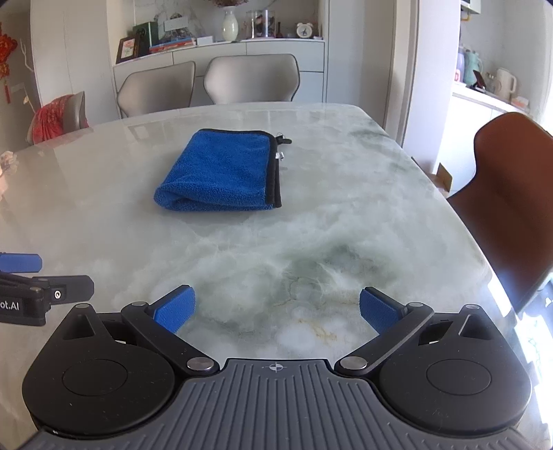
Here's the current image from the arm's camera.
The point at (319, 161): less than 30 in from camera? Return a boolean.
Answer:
true
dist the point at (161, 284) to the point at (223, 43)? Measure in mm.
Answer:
approximately 1401 mm
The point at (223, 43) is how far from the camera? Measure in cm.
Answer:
approximately 111.4 cm
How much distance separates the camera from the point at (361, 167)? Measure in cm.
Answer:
approximately 36.1 cm
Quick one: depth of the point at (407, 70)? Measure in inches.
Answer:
approximately 39.8 in
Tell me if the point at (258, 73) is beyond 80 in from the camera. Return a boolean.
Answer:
false
